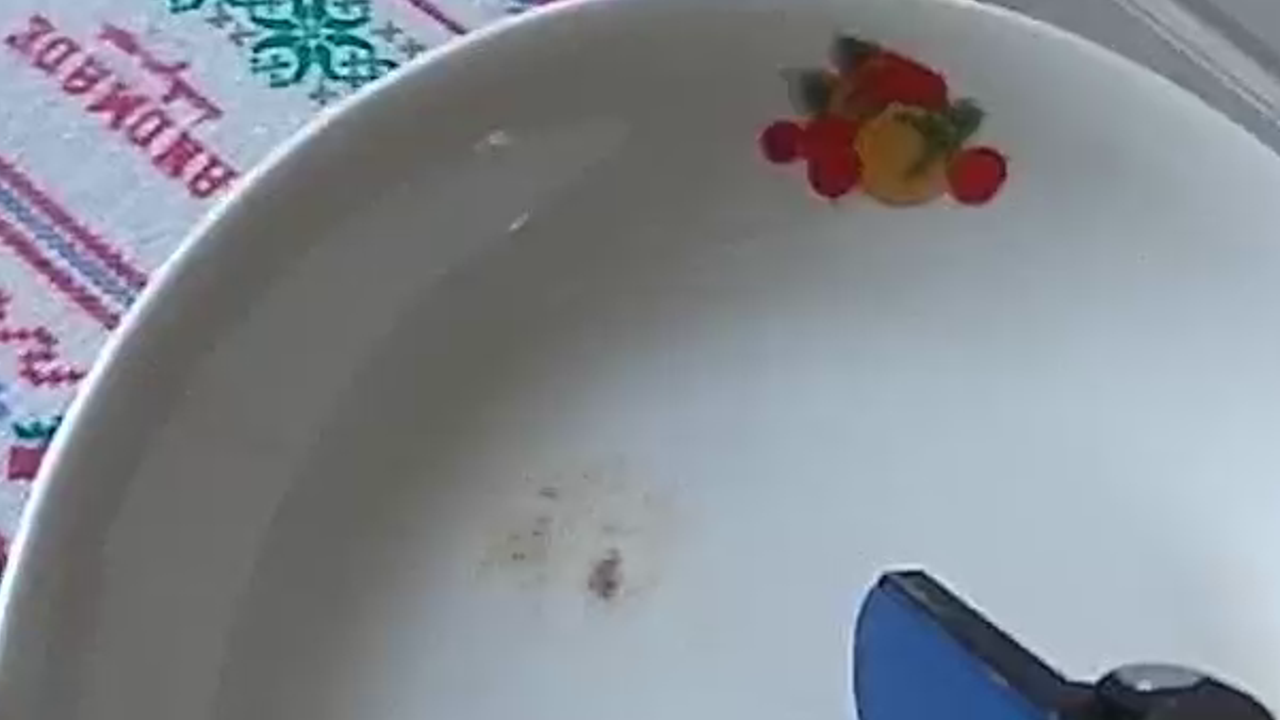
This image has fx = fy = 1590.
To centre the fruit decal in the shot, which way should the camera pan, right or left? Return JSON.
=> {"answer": "right"}
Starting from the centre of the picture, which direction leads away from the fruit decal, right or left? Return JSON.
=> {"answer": "left"}
